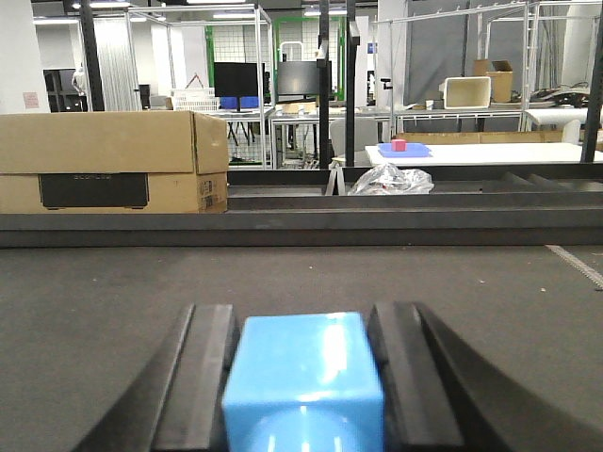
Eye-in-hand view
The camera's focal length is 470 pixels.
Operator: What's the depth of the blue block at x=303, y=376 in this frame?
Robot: 3.4 in.
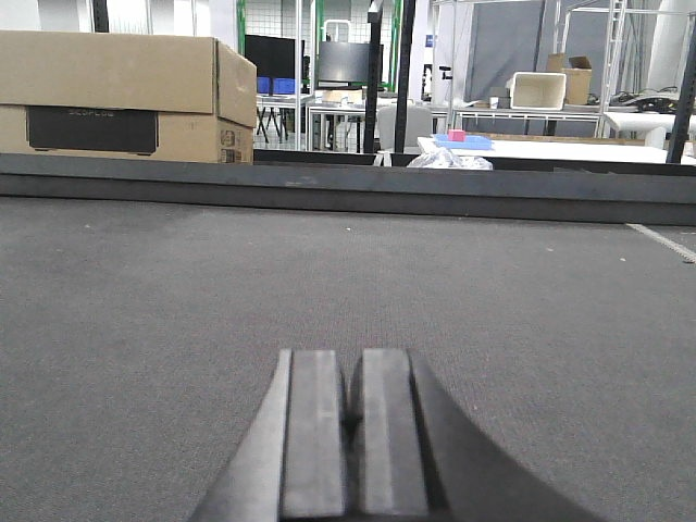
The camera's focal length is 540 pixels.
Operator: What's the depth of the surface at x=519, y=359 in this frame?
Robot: 18.7 in.
